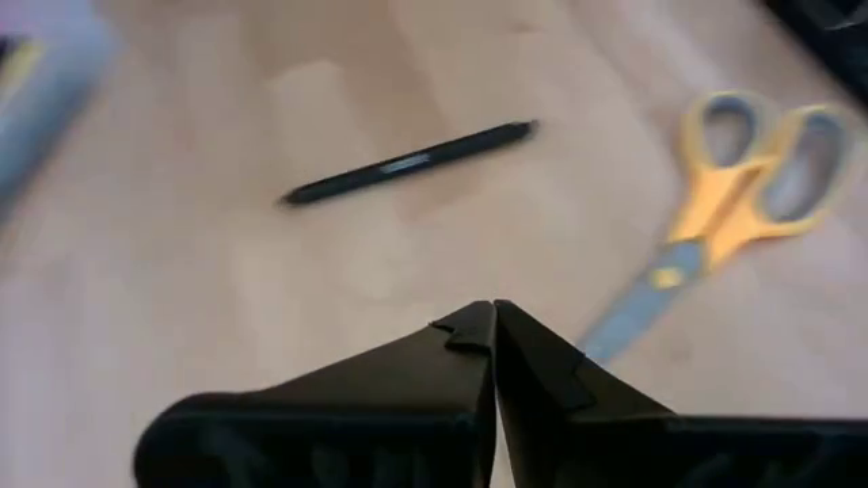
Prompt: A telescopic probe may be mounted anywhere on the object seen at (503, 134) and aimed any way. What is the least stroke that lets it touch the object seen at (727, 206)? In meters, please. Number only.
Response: 0.070

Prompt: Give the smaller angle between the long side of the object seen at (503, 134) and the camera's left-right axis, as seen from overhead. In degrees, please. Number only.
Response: 14

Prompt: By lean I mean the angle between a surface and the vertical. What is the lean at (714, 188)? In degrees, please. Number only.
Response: 85

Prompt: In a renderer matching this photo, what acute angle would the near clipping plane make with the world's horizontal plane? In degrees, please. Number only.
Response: 21

